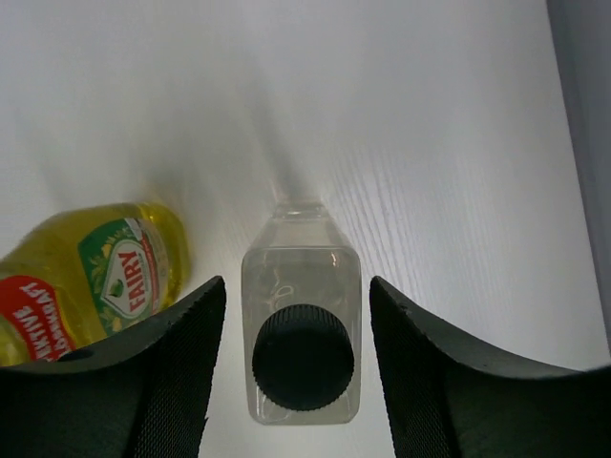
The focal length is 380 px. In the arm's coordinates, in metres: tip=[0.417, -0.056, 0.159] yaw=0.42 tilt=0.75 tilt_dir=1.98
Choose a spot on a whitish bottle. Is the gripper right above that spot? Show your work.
Whitish bottle: pixel (304, 354)
Where the gripper would land: (296, 282)
Offset right in the picture ~ 0.003 m
Offset up in the picture ~ -0.016 m
Picture right, in the arm's axes = (cos(yaw), sin(yaw)) = (cos(0.42), sin(0.42)) = (0.913, 0.408)
Picture up, in the arm's axes = (-sin(yaw), cos(yaw)) = (-0.408, 0.913)
Move = offset right * picture right + offset up * picture up = 0.003 * (0.913, 0.408) + (-0.016) * (-0.408, 0.913) = (0.009, -0.013) m
Goal = tip + move = (0.417, -0.056) + (0.009, -0.013) = (0.426, -0.069) m
Length of the move = sqrt(0.009**2 + (-0.013)**2) = 0.016 m
Lined up (within 0.02 m)? 0.016 < 0.02, so yes
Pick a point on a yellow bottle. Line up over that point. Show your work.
Yellow bottle: pixel (95, 277)
Where the gripper would land: (296, 282)
Offset right in the picture ~ -0.096 m
Offset up in the picture ~ -0.006 m
Picture right, in the arm's axes = (cos(yaw), sin(yaw)) = (cos(0.42), sin(0.42)) = (0.913, 0.408)
Picture up, in the arm's axes = (-sin(yaw), cos(yaw)) = (-0.408, 0.913)
Move = offset right * picture right + offset up * picture up = -0.096 * (0.913, 0.408) + (-0.006) * (-0.408, 0.913) = (-0.085, -0.045) m
Goal = tip + move = (0.417, -0.056) + (-0.085, -0.045) = (0.332, -0.101) m
Length of the move = sqrt((-0.085)**2 + (-0.045)**2) = 0.096 m
Lined up before the move (within 0.02 m)? 0.096 >= 0.02, so no
